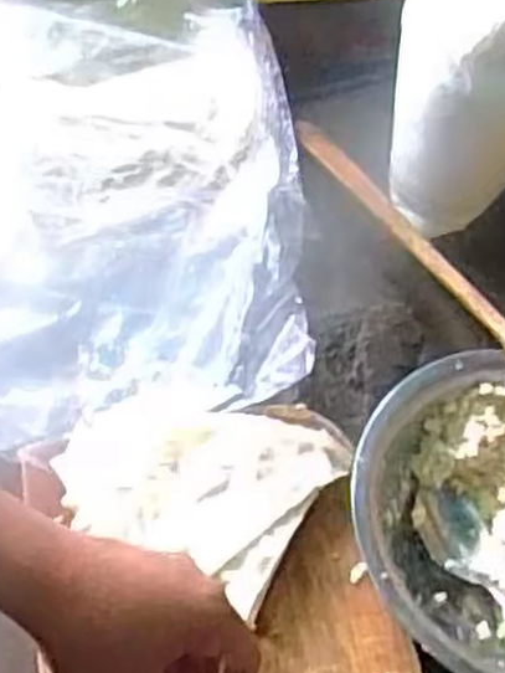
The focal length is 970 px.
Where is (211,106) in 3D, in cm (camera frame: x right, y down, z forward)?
(-2.7, -15.0, 62.2)

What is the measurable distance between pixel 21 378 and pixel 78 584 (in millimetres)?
191

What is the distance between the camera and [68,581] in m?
0.41

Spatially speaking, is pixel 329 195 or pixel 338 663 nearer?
pixel 338 663

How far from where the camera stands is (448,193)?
62.4 cm

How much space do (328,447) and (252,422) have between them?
4.4 cm

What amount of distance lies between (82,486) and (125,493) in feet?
0.08

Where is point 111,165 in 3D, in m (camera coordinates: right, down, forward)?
(-0.092, -0.111, 0.620)

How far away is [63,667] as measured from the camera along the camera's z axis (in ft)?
1.38

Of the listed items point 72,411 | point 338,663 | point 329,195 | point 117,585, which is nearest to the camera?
point 117,585

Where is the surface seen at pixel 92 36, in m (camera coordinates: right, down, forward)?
(-0.106, -0.198, 0.625)

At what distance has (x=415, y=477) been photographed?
0.56 m

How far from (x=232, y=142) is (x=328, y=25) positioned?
0.23 metres

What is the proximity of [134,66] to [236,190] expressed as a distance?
0.359 feet

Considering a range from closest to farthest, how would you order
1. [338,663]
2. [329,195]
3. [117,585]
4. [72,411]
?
[117,585] < [338,663] < [72,411] < [329,195]

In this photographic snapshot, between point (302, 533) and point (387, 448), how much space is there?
0.07m

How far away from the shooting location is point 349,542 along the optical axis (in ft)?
1.72

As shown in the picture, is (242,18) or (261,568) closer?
(261,568)

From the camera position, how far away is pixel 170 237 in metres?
0.61

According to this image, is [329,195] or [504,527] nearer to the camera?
[504,527]

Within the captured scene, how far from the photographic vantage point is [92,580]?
16.51 inches

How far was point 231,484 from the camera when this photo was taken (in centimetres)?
52.7

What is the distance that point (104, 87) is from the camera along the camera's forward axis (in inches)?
24.02
